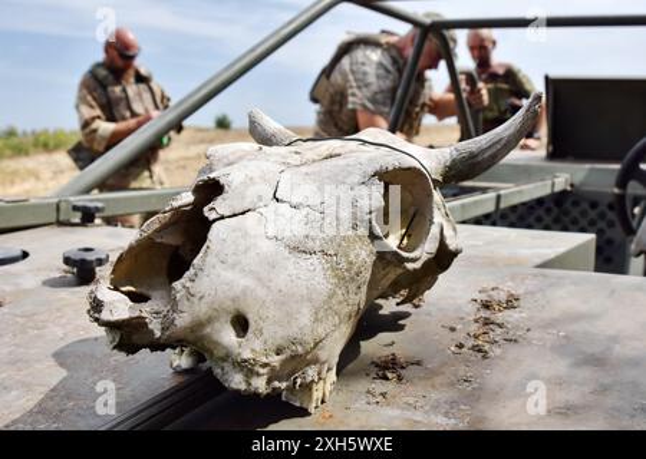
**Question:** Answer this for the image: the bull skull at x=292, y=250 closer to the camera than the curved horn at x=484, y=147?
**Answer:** Yes

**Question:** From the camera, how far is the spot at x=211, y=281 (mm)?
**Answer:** 1314 millimeters

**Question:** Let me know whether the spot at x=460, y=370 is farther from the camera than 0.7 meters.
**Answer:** Yes

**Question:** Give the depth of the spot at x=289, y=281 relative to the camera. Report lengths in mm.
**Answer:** 1332 millimeters

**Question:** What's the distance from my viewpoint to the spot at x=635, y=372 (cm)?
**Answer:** 148.9 centimeters

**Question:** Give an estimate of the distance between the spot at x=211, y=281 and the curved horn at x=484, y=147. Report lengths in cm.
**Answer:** 42.1 centimeters

